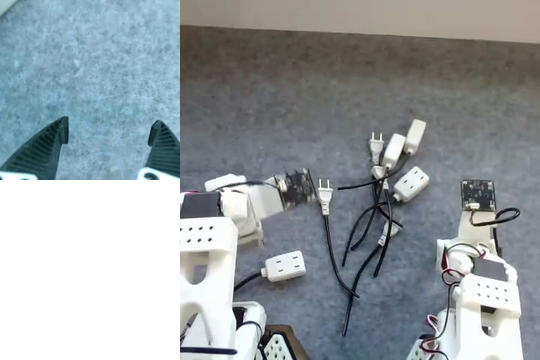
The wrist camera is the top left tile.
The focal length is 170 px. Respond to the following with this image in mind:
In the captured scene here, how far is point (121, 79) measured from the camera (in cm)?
13.0

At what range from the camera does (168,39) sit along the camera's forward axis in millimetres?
133

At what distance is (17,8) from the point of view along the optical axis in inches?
4.78

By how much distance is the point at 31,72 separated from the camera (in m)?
0.123

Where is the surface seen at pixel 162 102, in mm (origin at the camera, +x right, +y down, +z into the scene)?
(56, 10, 133)

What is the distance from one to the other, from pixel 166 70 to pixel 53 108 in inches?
3.58

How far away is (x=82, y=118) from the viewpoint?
0.128m

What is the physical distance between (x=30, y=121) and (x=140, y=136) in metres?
0.084

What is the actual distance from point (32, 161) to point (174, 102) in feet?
0.362

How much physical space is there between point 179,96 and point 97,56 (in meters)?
0.070

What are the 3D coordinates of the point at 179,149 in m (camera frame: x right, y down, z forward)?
(0.047, 0.031, 0.091)

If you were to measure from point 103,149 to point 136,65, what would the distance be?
0.225 ft

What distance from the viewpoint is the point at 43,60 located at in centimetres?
12.4

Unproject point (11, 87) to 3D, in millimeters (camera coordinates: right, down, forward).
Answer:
(-57, -2, 122)

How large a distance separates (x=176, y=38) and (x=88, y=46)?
2.69 inches

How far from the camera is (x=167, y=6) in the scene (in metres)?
0.133

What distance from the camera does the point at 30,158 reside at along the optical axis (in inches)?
3.32

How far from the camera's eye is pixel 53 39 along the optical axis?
4.89 inches
